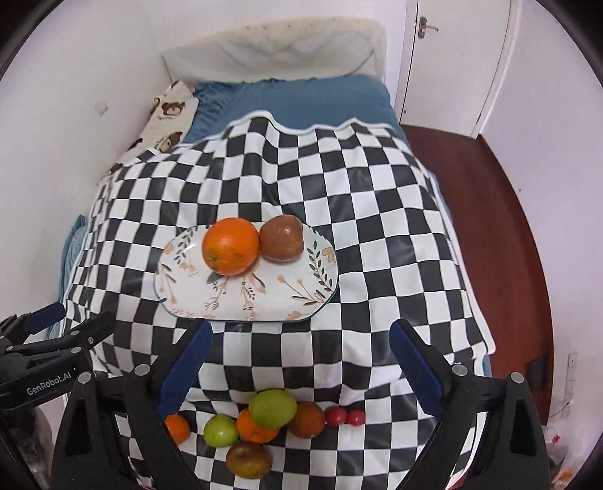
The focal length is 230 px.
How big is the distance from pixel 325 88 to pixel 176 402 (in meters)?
1.435

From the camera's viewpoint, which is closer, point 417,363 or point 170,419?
point 417,363

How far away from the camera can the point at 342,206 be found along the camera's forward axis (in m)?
0.338

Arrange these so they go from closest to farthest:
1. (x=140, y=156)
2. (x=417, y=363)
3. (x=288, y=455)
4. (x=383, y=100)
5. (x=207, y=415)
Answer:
(x=417, y=363) → (x=288, y=455) → (x=207, y=415) → (x=140, y=156) → (x=383, y=100)

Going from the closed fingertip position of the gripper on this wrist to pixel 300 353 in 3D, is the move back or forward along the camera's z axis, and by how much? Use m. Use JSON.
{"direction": "forward", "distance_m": 0.124}

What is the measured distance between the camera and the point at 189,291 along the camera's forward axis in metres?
0.301

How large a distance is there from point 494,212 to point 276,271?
5.320 ft

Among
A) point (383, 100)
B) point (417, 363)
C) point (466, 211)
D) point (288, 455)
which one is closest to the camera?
point (417, 363)

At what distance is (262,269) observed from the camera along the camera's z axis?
0.324 meters

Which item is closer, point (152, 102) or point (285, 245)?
point (285, 245)

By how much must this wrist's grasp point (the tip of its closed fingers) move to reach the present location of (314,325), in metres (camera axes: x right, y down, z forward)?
(0.015, 0.045, 0.136)

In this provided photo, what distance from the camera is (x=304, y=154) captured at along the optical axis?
37.3cm

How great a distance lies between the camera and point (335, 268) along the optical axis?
1.003 ft

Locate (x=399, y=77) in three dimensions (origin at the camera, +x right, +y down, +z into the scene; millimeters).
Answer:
(705, -1265, 1183)

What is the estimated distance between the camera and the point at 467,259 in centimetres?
104.2

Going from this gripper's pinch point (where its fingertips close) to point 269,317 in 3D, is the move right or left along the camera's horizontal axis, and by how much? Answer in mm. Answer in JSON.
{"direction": "left", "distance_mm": 39}

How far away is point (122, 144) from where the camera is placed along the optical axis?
903 millimetres

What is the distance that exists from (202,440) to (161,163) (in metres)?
0.471

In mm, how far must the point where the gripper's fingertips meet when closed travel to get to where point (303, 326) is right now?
146

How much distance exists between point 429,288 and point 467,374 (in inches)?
8.77

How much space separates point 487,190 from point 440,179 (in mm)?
425

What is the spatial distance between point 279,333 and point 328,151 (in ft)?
0.948

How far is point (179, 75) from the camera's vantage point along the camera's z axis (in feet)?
3.599

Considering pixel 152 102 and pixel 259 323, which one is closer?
pixel 259 323

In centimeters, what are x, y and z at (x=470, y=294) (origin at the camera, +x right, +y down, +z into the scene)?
(25.6, 5.8, 28.0)

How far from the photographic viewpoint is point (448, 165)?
53.00 inches

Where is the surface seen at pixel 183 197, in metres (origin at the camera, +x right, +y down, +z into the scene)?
(-0.192, -0.095, 0.339)
